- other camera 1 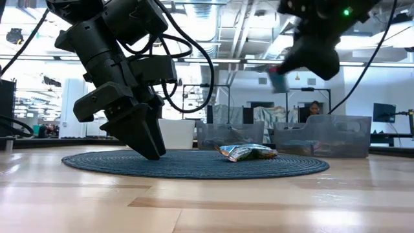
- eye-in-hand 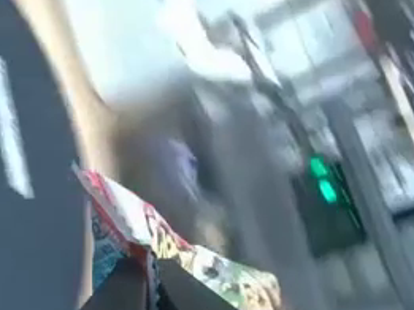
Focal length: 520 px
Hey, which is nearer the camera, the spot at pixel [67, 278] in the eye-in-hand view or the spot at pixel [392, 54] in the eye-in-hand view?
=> The spot at pixel [67, 278] in the eye-in-hand view.
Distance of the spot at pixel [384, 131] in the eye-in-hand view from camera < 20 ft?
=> Yes.
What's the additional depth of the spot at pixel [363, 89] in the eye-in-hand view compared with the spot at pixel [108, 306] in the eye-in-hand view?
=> Approximately 11 ft.
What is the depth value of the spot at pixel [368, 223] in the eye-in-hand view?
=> Approximately 10 ft.
